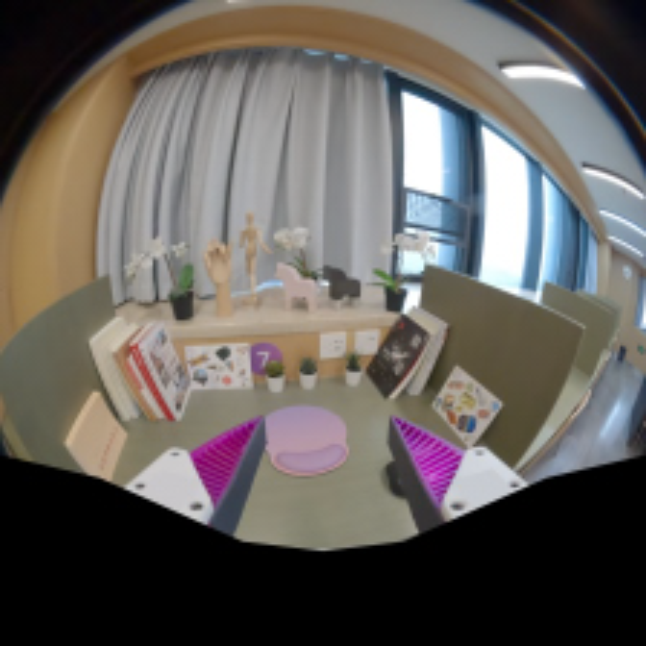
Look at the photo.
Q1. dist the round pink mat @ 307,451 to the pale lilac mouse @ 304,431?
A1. 8.2 cm

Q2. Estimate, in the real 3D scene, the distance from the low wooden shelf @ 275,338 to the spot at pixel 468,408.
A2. 60.8 cm

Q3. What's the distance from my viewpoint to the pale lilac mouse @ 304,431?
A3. 61.0 cm

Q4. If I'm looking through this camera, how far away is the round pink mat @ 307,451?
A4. 53.0 cm

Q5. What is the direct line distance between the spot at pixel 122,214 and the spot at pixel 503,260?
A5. 254.8 cm

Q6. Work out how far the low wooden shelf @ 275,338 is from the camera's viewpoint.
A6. 77.2 cm

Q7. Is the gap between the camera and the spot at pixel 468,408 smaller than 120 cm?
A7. Yes

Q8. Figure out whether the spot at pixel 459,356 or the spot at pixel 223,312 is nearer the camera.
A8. The spot at pixel 459,356

